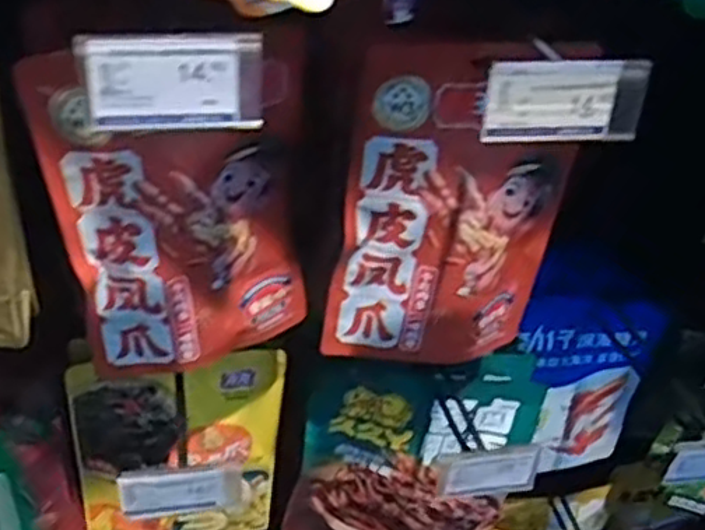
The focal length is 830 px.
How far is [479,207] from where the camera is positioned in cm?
55.8

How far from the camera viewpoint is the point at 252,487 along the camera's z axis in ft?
2.631

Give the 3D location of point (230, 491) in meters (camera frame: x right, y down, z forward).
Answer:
(-0.084, 0.156, 0.566)

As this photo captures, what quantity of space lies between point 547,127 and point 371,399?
35.4 cm

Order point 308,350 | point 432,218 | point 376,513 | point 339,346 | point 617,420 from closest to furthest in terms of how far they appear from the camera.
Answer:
point 432,218 → point 339,346 → point 308,350 → point 376,513 → point 617,420

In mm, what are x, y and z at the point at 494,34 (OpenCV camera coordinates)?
(115, -188, 685)

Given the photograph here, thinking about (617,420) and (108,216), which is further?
(617,420)

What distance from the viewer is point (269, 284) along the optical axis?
23.55 inches

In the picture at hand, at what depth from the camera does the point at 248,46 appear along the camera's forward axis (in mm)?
379

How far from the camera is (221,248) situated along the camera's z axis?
552 mm

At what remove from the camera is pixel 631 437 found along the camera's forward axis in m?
0.975

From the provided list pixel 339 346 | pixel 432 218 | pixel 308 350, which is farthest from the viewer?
pixel 308 350

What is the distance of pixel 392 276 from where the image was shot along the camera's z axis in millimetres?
589

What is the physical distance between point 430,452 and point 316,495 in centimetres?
13.0

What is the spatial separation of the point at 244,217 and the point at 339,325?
0.115 meters

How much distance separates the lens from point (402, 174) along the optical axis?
0.540m

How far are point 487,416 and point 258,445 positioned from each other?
21.3 cm

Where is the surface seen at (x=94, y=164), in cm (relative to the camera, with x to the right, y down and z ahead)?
(-15.3, -6.0, 49.1)

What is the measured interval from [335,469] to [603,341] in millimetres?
292

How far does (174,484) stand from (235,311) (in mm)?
126

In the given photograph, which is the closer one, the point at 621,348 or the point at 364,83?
the point at 364,83

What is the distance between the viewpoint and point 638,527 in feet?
3.656

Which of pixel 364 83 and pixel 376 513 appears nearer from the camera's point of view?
pixel 364 83
